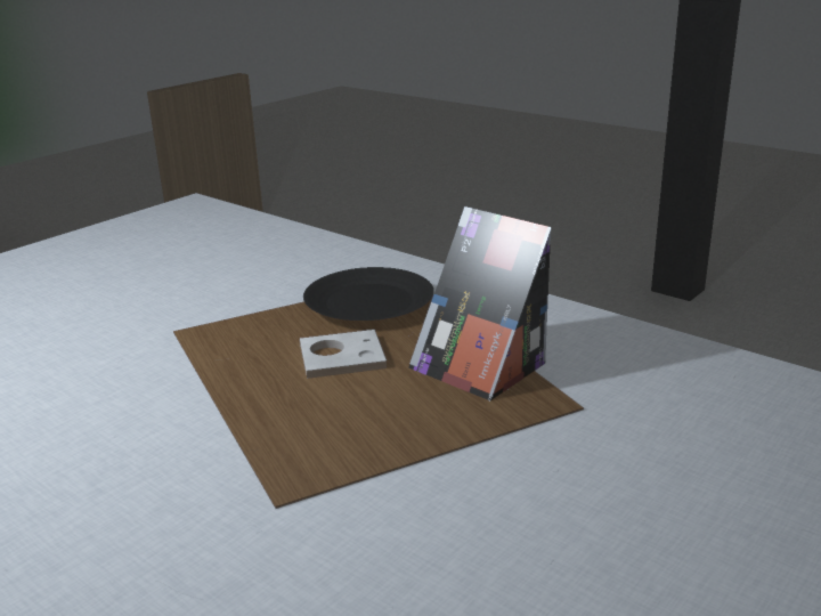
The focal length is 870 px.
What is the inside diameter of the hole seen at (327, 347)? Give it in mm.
35
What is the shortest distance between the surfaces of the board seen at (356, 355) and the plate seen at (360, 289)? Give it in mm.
12
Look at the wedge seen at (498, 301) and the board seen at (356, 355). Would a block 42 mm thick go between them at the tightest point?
no
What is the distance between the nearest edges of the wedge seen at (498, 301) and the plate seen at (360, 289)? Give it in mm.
60
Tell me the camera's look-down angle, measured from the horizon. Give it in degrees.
25
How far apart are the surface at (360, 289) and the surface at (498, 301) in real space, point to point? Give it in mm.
256
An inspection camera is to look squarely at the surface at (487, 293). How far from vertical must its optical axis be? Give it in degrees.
58
